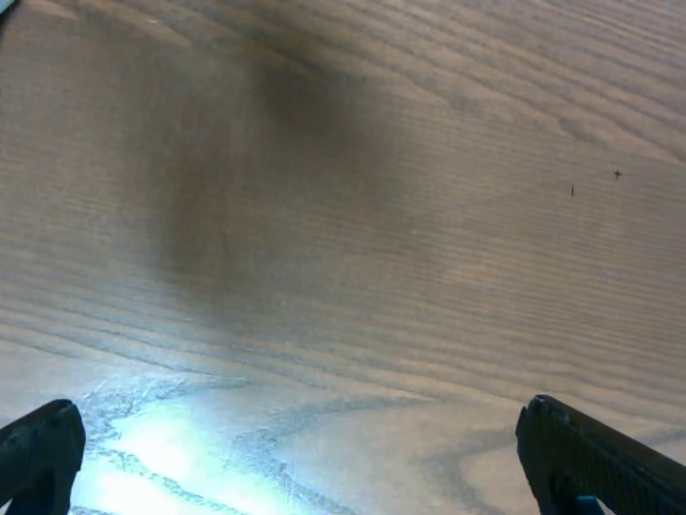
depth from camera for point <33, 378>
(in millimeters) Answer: 224 mm
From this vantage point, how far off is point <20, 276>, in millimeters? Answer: 226 mm
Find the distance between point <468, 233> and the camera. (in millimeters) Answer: 299 mm
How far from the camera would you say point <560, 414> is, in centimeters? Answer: 8.7 cm
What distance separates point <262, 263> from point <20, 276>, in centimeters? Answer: 12.6 cm
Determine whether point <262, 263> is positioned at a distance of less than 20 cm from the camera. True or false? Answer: False
